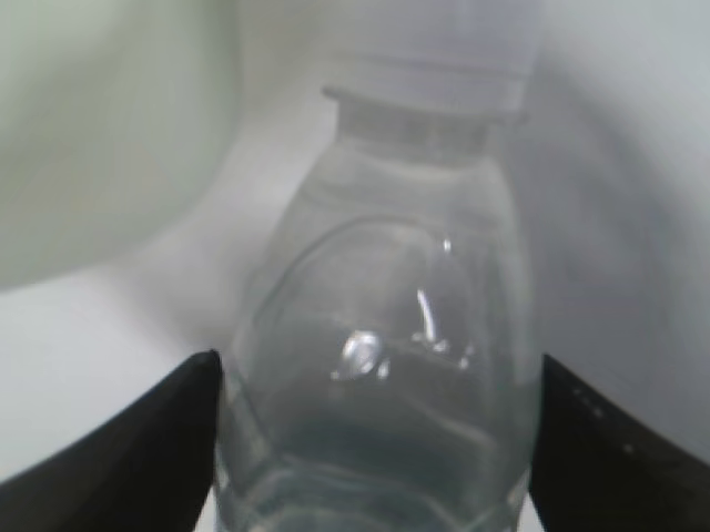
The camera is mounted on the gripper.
Operator: What distance is the spot at (442, 294) from the camera at (inches)? Just the number.
Robot: 5.1
Operator: in the picture how much farther away the spot at (458, 403) is than the spot at (629, 449)
In inches, please. Just the number.
Robot: 2.1
Operator: Range to the spot at (95, 61) (inches)? Just the number.
Robot: 4.7
Operator: The spot at (493, 175) is how far from the camera (inches)? Just the number.
Robot: 4.9
Operator: Could you tell me how far apart the spot at (646, 392) and the spot at (629, 449) really are (inches)? Just the number.
Robot: 2.6
Operator: If I'm looking through this camera, how far away is the spot at (646, 392) (inches)? Just the number.
Robot: 5.4
